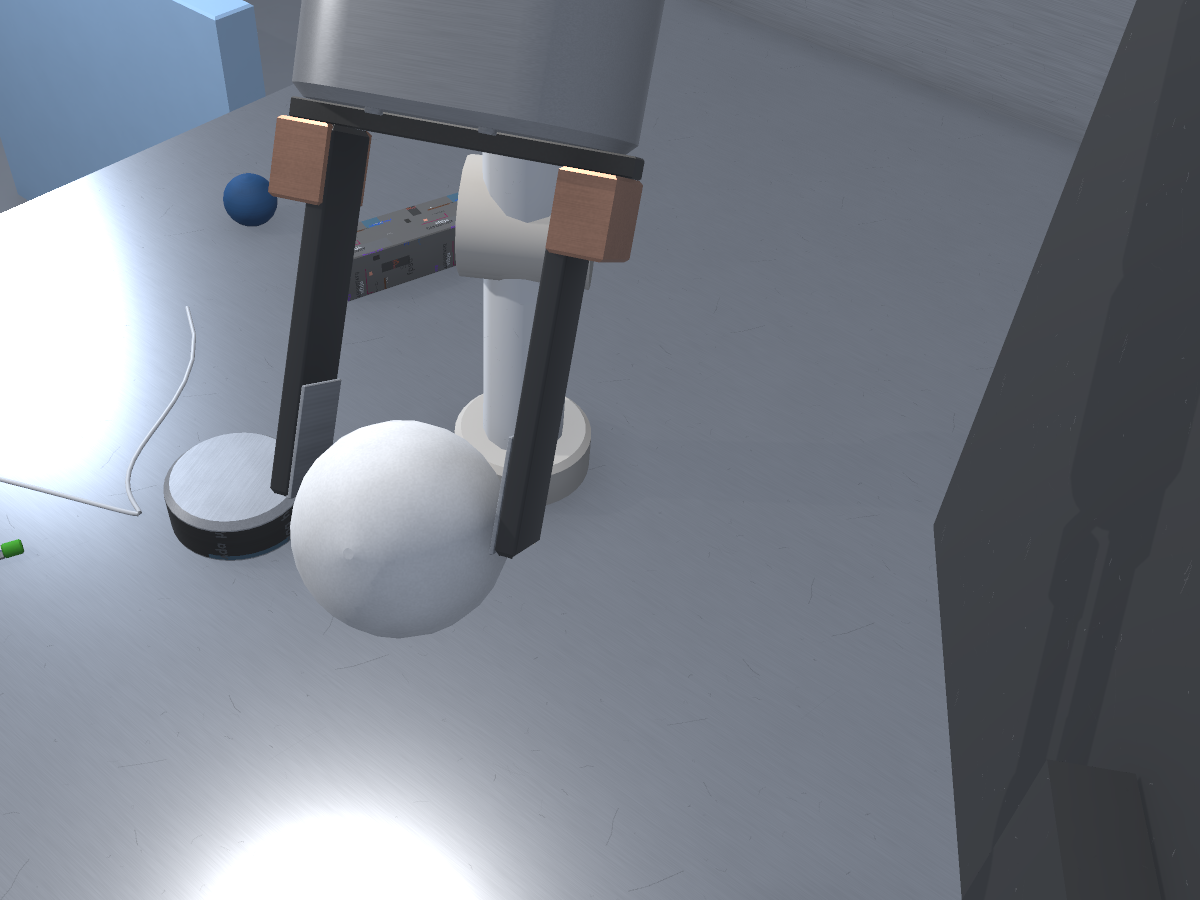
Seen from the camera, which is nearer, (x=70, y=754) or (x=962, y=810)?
(x=962, y=810)

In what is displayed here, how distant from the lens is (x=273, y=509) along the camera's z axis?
28.26 inches

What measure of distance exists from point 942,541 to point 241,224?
63.5 centimetres

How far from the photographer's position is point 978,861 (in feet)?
1.560

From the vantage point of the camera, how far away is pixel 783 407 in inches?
34.25

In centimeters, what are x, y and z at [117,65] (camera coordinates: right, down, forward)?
(-82.6, -65.8, 204.5)

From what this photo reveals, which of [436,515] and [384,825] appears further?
[384,825]

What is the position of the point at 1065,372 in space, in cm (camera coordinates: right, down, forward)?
(17.9, -3.0, 46.0)

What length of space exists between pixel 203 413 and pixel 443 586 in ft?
1.758

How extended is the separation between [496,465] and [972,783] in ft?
1.193

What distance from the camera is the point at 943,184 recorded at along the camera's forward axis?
1.114 metres

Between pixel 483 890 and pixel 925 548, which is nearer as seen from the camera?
pixel 483 890

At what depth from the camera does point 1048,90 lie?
46.47 inches

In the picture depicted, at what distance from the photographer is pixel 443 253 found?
37.44 inches

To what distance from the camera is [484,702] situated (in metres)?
0.671

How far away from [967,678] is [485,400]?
0.354m

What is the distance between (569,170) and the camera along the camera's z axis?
32.1cm
